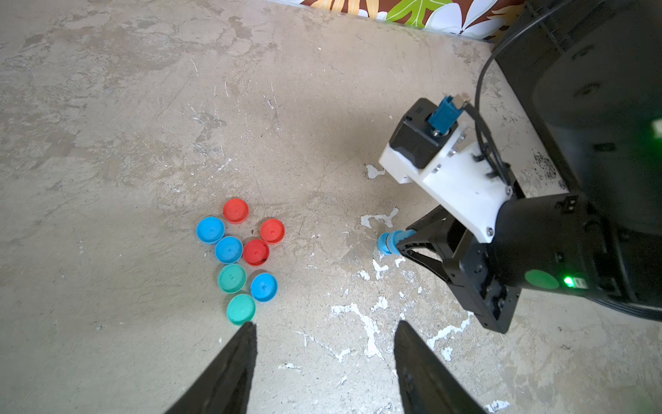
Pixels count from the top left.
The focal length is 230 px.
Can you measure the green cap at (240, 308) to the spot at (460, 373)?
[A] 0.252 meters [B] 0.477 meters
[A]
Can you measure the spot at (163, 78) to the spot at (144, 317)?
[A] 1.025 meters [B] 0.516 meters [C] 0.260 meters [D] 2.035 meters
[C]
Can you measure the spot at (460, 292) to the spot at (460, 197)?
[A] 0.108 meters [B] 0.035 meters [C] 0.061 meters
[C]
